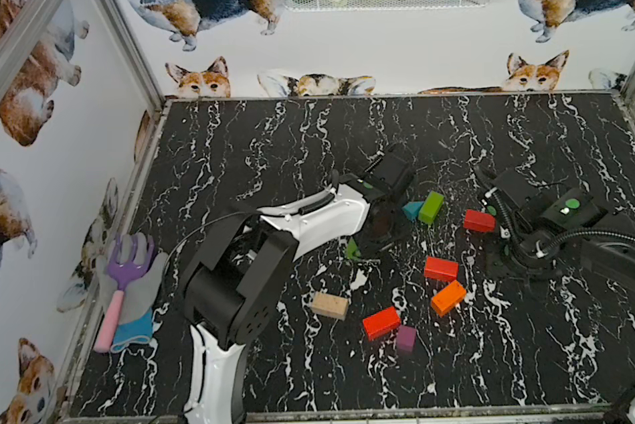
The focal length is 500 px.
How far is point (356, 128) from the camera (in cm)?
118.3
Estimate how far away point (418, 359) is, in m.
0.846
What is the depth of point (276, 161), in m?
1.122
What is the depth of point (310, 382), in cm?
82.4
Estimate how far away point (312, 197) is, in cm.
64.8
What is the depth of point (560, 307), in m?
0.904
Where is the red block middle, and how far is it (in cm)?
(437, 269), 92.3 cm
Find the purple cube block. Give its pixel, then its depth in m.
(407, 335), 0.862 m
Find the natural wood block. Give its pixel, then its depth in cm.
(332, 306), 87.7 cm
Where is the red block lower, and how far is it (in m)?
(378, 325), 0.856 m
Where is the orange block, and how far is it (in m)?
(449, 298), 0.888 m
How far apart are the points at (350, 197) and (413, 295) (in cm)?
33.8
